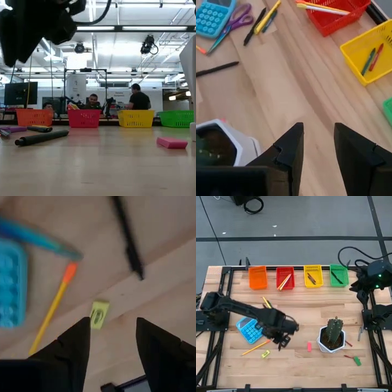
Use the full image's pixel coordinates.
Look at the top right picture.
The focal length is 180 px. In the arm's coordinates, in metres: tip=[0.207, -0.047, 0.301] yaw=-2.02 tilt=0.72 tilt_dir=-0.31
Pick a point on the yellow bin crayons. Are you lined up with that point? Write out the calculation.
Yellow bin crayons: at (377, 56)
Spot straight below the gripper: (325, 155)
Offset right in the image ~ 0.144 m
Offset up in the image ~ 0.243 m
Image right, in the arm's axes = (cos(yaw), sin(yaw)) = (cos(-2.02), sin(-2.02)) = (-0.434, -0.901)
Image up, in the arm's axes = (-sin(yaw), cos(yaw)) = (0.901, -0.434)
Move = offset right * image right + offset up * image up = 0.144 * (-0.434, -0.901) + 0.243 * (0.901, -0.434) = (0.156, -0.235) m
Target = tip + move = (0.207, -0.047) + (0.156, -0.235) = (0.363, -0.282) m
Distance to move = sqrt(0.156**2 + (-0.235)**2) = 0.282 m
Lined up (within 0.02 m)? 0.282 >= 0.02, so no
